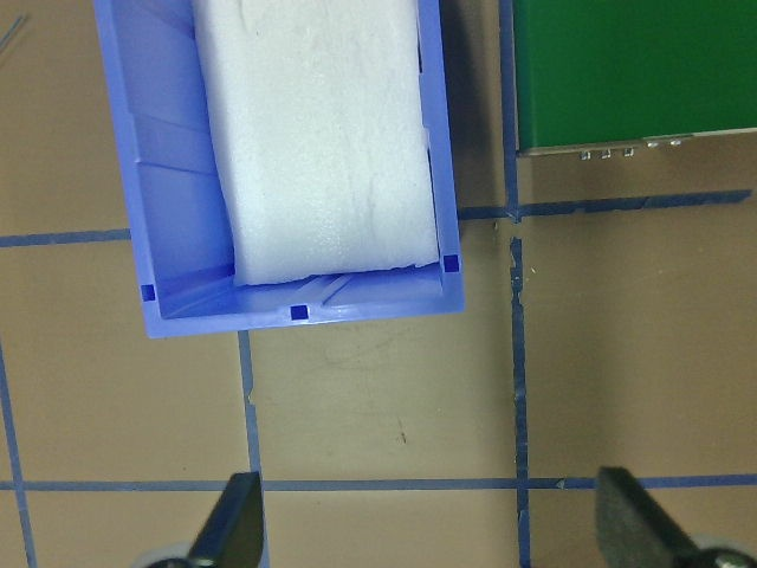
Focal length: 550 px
With depth held fixed, what translation aligns the gripper with the blue bin @ <174, 200> (cm)? 15.5 centimeters left, 9.1 centimeters up
Give the along-axis distance from the fingertip plane to the blue bin @ <174, 200>. Answer in cm. 22.2 centimeters
